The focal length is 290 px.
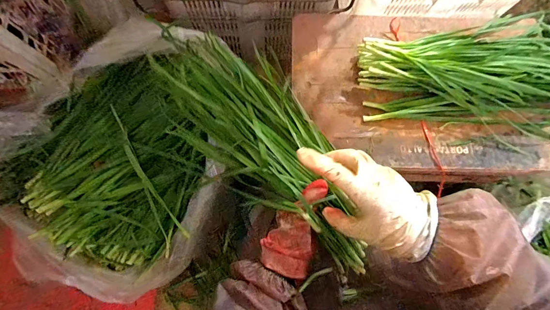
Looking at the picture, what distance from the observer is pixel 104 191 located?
1.780 ft

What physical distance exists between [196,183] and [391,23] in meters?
0.50

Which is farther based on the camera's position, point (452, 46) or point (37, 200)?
point (37, 200)

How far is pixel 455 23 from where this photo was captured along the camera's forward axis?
59.9 cm

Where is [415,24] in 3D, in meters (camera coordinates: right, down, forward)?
(0.285, -0.265, 0.594)

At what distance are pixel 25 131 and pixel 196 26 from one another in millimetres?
428

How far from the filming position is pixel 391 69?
49.7 cm

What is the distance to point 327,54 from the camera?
0.57m

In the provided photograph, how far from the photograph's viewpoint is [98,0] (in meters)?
0.66

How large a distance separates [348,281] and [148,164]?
0.40 m

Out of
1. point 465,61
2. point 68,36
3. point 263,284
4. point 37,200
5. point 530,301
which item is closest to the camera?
point 530,301

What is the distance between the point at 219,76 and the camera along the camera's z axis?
1.465ft

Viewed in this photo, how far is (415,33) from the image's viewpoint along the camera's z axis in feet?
1.96

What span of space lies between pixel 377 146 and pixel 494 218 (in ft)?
0.88

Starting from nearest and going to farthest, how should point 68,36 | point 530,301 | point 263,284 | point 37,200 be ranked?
1. point 530,301
2. point 263,284
3. point 37,200
4. point 68,36

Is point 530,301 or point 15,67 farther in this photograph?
point 15,67

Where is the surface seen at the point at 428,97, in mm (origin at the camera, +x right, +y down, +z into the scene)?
(282, -106, 539)

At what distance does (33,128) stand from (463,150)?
823 millimetres

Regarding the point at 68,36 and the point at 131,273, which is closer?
the point at 131,273

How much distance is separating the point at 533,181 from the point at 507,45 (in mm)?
293

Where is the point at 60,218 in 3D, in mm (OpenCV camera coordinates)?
(-373, 111, 508)

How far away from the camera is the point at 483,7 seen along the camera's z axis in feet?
2.46

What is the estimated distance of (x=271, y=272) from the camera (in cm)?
35.9
